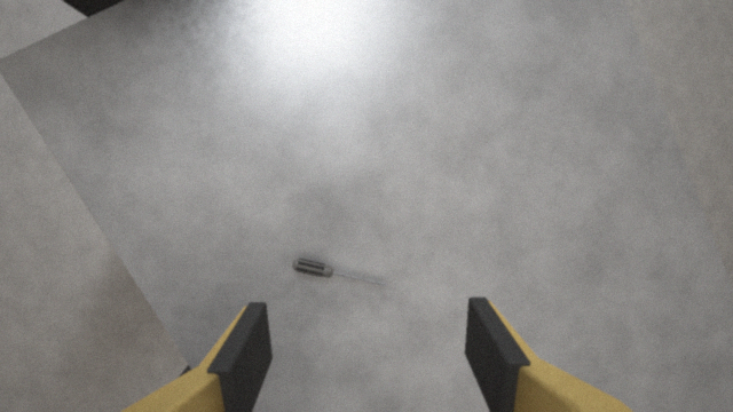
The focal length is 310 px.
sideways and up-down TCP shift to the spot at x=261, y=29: Left by 4 inches / up by 6 inches
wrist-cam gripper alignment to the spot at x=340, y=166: Left by 1 inch / up by 1 inch
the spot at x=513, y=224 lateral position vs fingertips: Right by 6 inches
